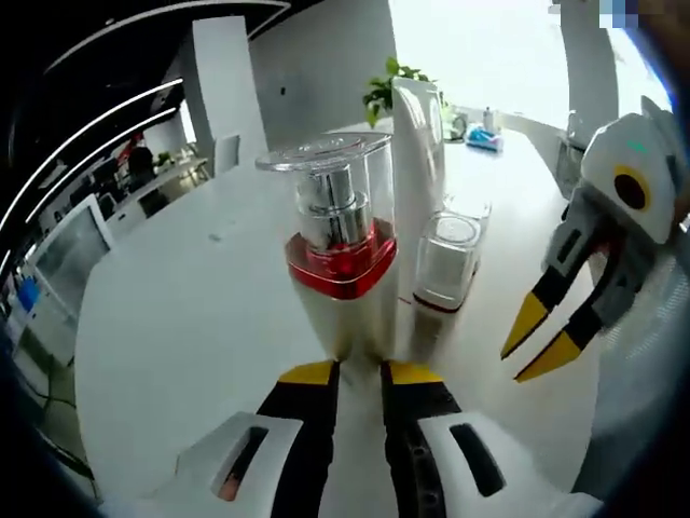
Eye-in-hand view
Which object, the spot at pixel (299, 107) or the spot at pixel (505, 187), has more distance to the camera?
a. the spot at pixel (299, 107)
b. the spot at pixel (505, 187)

a.

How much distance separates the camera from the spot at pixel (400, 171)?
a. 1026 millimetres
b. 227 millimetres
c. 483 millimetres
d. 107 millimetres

d.

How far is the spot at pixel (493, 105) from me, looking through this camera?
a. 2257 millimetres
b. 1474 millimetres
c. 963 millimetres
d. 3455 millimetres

b.

